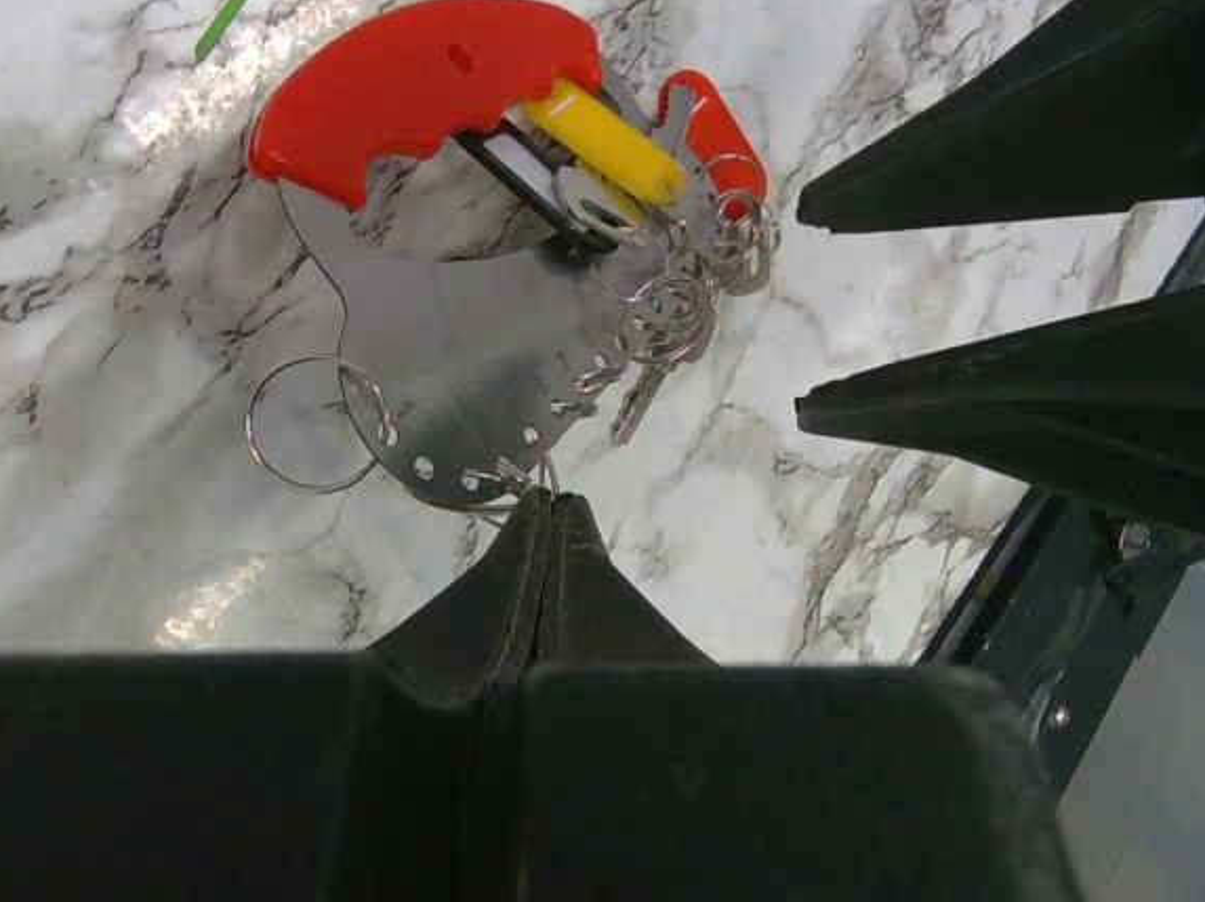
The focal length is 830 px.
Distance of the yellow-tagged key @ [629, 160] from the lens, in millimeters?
The depth is 197mm.

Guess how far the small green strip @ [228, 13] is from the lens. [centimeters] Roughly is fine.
Estimated at 17cm.

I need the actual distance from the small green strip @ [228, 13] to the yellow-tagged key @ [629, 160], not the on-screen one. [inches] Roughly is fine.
Roughly 4in.

